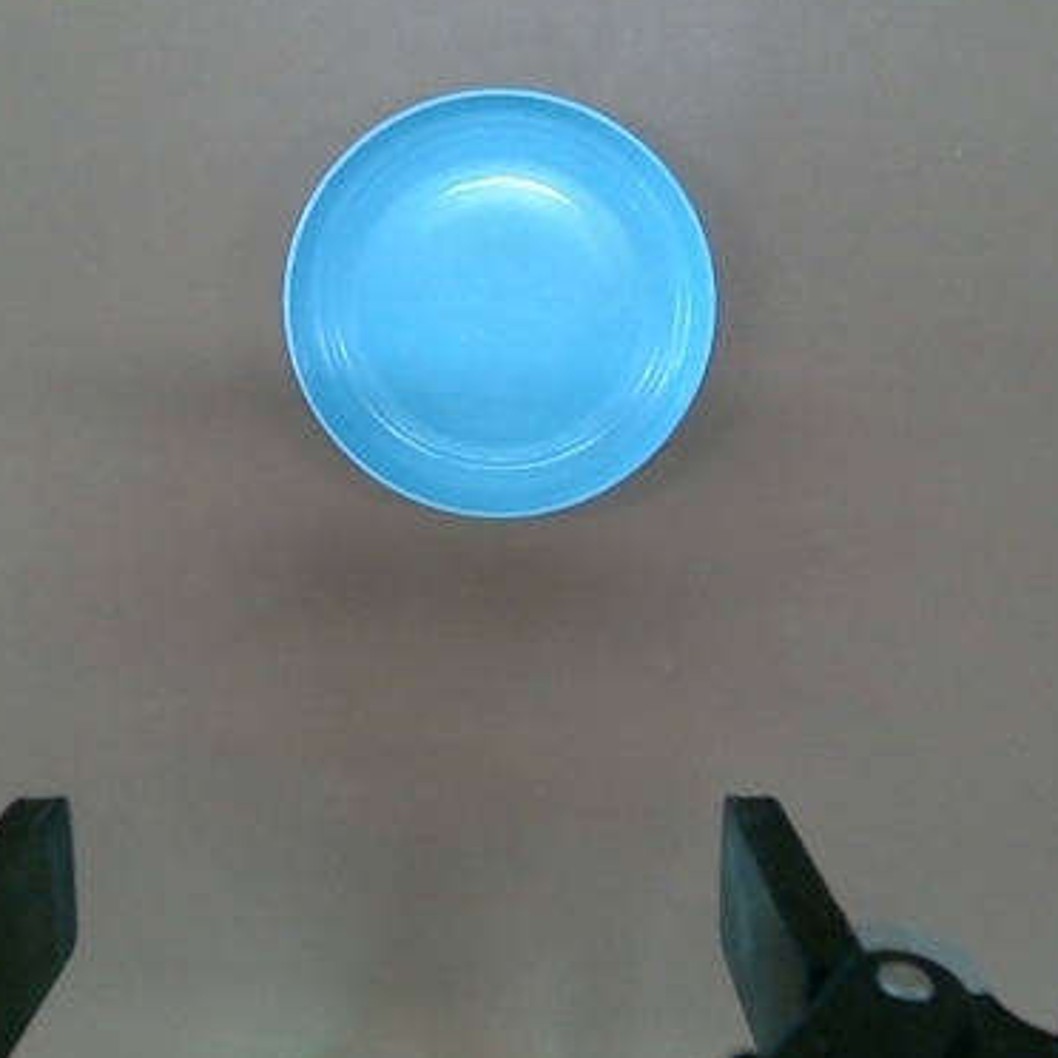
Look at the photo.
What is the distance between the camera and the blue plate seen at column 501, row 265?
Roughly 51.7 centimeters.

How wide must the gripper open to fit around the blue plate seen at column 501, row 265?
Roughly 19.6 centimeters.

